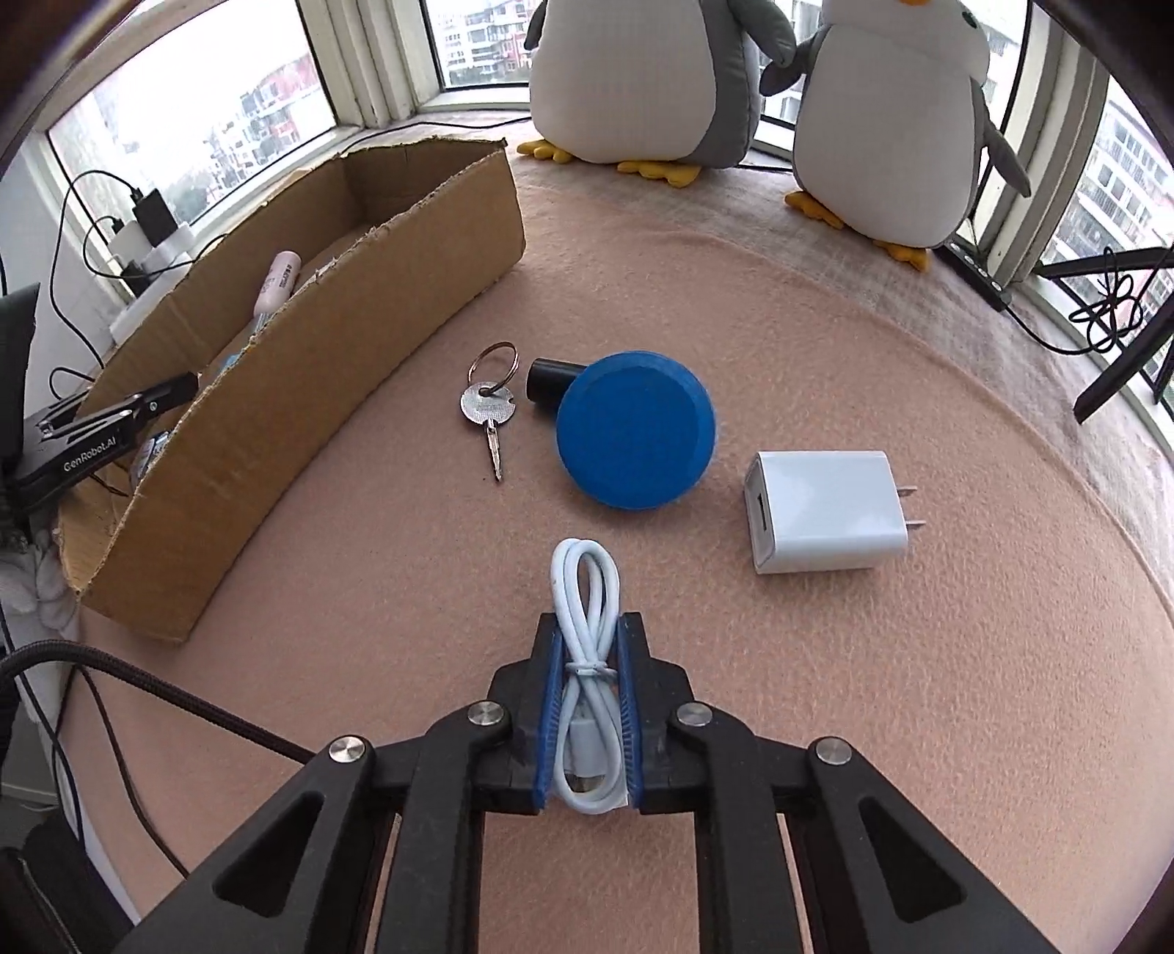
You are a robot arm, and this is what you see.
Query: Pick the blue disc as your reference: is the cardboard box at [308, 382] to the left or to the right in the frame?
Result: left
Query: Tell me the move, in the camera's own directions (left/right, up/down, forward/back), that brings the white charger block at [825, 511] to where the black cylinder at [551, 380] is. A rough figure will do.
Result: 8cm to the left; 5cm up; 4cm forward
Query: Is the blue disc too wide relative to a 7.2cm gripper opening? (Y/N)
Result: N
